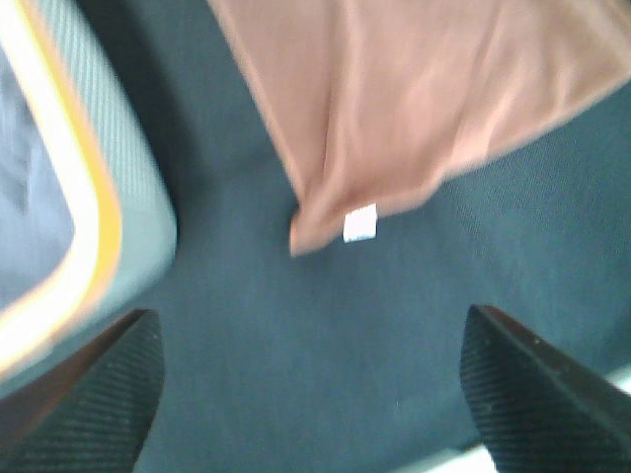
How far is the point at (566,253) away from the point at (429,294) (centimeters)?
About 11.5 centimeters
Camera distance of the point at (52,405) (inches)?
About 3.0 inches
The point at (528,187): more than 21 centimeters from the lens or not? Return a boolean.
True
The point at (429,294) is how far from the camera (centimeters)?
About 40.7 centimeters
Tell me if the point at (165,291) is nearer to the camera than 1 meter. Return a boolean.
True
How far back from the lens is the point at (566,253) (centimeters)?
About 41.0 centimeters
